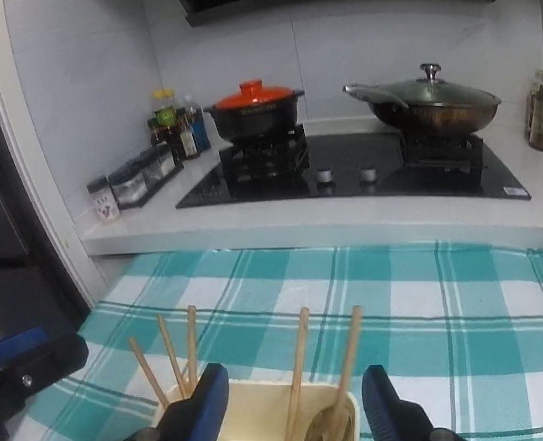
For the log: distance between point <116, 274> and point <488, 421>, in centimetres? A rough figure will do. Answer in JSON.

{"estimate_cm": 83}

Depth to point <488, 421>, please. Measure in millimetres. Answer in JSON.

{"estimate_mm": 259}

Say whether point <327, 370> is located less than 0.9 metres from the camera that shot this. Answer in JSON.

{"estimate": true}

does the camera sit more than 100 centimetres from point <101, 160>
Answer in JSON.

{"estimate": false}

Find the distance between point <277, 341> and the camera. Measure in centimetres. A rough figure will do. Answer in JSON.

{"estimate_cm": 43}

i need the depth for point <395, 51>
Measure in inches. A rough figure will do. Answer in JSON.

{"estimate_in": 35}

